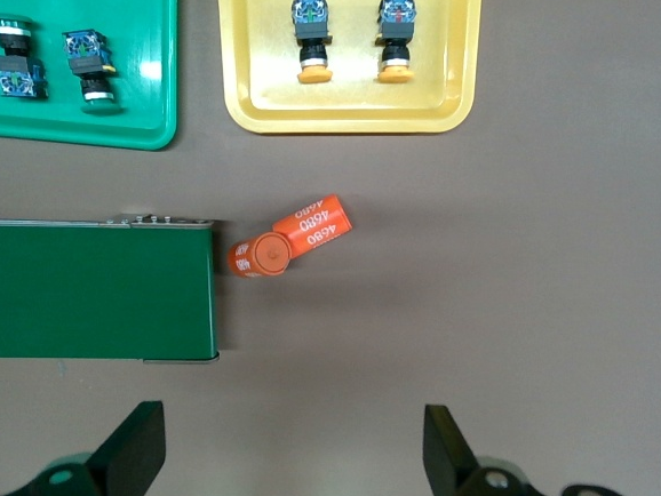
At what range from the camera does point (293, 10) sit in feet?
1.477

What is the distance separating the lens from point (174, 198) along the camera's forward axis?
515mm

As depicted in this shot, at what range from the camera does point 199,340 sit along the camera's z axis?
490mm

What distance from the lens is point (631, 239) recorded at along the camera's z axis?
549mm

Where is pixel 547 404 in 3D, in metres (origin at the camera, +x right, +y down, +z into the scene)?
(0.298, 0.215, 0.603)

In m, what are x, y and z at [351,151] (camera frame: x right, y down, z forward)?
(0.024, -0.111, 0.510)

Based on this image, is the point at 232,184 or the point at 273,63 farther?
the point at 232,184

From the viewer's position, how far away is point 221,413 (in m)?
0.588

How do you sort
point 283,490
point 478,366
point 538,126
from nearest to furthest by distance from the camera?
point 538,126 < point 478,366 < point 283,490

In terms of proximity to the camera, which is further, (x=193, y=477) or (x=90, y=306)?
(x=193, y=477)

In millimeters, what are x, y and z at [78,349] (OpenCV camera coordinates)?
(-278, 112, 481)

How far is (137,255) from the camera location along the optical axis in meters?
0.461

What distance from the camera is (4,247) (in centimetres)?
45.2

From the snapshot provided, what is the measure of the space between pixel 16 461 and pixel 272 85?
609mm

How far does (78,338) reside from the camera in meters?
0.479

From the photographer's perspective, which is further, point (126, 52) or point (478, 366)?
point (478, 366)

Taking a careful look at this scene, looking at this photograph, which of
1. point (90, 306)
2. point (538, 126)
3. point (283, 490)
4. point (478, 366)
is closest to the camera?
point (90, 306)

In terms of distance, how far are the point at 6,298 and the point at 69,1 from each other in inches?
12.66

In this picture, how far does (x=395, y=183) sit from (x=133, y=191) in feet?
1.001

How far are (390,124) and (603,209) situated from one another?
0.939 feet

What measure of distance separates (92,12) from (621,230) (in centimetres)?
65.8

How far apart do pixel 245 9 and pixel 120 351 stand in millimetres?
393

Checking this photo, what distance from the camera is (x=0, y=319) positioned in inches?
18.52
